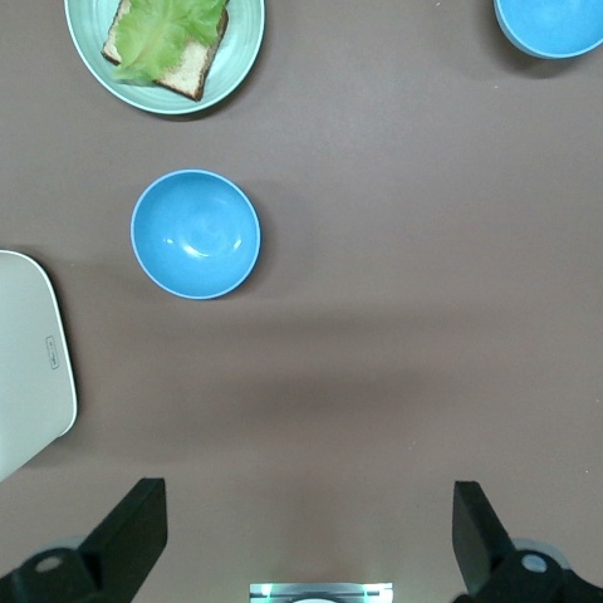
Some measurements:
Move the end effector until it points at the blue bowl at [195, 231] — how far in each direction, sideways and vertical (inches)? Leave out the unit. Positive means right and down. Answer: -6.2, -4.4
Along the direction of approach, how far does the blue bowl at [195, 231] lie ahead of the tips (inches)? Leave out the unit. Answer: 15.5
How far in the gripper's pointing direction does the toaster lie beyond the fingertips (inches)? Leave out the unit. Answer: 11.7
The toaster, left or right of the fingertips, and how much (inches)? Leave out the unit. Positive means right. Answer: -12.4
